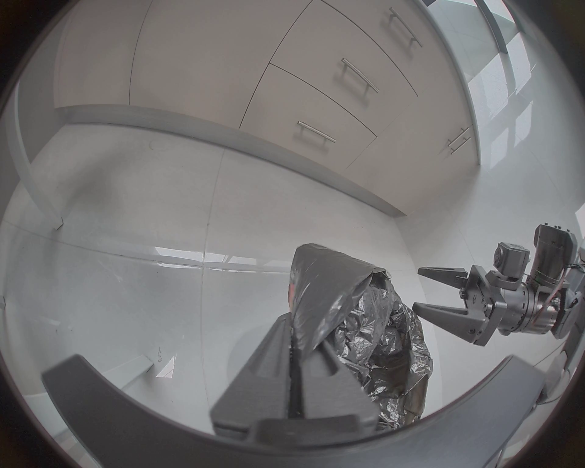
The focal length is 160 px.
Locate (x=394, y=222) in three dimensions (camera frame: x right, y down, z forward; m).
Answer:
(0.810, -0.093, 1.115)

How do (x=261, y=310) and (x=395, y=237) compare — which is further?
(x=395, y=237)

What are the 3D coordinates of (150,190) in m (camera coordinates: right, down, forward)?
(-0.362, -0.112, 0.310)

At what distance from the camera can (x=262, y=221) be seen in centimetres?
45.3

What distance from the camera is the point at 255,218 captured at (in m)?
0.447

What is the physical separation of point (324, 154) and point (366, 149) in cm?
17.4

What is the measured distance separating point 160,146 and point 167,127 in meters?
0.094

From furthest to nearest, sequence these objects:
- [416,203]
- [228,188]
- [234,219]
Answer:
[416,203] > [228,188] > [234,219]

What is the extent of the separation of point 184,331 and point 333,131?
683 mm

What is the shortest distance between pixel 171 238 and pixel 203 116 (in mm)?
371

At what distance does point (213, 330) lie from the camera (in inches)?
10.07

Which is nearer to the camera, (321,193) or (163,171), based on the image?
(163,171)

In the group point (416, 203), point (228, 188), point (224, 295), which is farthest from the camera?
point (416, 203)

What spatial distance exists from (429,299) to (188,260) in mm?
1330

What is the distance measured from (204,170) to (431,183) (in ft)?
3.839

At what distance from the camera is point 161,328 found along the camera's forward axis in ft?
0.677

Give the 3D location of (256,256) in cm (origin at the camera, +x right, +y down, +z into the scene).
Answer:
(-8.9, 5.5, 39.0)

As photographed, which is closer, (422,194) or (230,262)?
(230,262)

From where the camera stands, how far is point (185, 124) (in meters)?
0.401

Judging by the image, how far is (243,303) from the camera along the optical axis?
1.036 feet

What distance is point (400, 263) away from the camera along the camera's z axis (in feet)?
2.726

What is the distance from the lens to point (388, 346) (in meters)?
0.126

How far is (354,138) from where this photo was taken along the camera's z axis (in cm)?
50.3
